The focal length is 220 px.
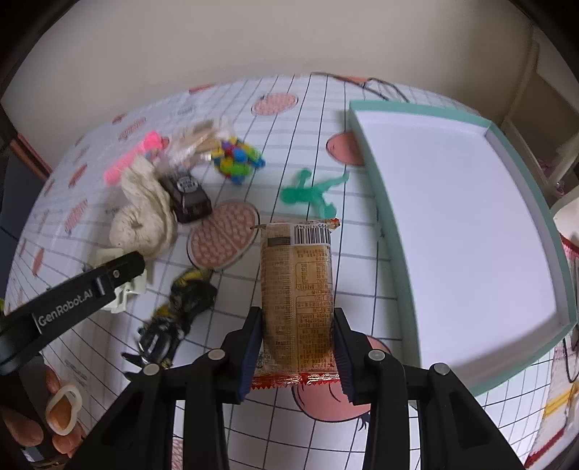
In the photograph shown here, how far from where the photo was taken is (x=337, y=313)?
0.105m

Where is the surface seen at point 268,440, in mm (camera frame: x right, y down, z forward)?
(-16, 120, 105)

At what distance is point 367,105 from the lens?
0.189 metres

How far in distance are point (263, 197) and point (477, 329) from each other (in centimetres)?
19.8

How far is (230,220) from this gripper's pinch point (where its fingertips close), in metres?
0.092

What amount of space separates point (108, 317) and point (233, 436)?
15.2 centimetres

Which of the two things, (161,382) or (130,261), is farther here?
(130,261)

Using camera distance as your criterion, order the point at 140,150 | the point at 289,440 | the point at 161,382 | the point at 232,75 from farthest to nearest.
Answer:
the point at 232,75 → the point at 140,150 → the point at 289,440 → the point at 161,382

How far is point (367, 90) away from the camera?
0.805 feet

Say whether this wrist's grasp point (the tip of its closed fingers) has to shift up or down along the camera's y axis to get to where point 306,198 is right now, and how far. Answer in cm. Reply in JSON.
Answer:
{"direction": "up", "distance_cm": 8.1}

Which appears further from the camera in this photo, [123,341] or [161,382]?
[123,341]

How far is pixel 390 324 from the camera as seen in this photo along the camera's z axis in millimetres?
129

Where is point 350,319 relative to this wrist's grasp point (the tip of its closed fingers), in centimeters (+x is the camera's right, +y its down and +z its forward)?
(3.5, 0.5, 0.4)

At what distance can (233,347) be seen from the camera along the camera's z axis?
81 millimetres

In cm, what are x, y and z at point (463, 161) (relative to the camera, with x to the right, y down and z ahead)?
(18.3, -9.9, 17.2)

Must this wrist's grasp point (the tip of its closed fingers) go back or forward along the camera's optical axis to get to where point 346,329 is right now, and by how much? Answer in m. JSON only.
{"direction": "back", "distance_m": 0.036}

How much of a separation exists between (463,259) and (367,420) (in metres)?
0.134

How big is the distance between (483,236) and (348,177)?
0.434ft

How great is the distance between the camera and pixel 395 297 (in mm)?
135

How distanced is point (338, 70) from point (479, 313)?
429 mm

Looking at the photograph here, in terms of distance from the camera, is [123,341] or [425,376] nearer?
[425,376]

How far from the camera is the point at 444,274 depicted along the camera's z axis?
0.436 feet

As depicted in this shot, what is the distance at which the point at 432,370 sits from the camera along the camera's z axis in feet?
0.205

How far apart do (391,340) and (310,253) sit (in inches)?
3.10

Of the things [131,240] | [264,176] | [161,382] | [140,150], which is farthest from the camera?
[140,150]

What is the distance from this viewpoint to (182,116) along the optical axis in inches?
10.45

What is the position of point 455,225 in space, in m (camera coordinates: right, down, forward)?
(0.133, -0.023, 0.146)
